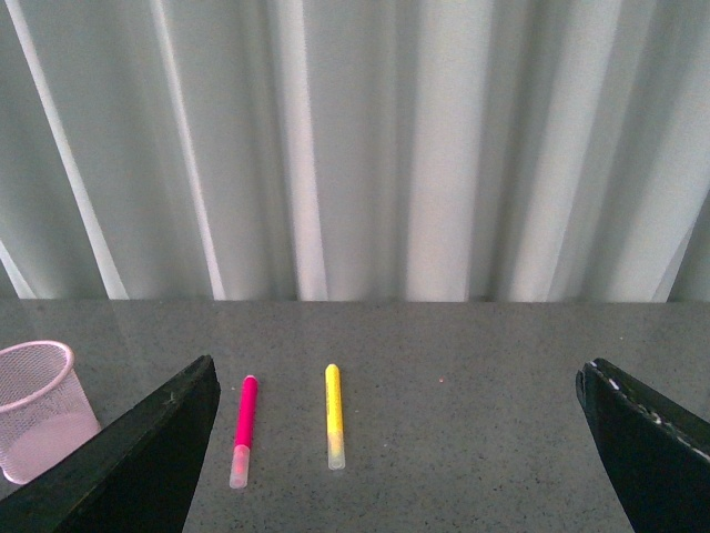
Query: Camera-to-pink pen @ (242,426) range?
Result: 0.436 m
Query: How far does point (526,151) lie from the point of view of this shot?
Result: 0.562 m
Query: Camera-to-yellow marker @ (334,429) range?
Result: 0.436 m
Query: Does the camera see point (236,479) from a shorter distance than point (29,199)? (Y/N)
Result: Y
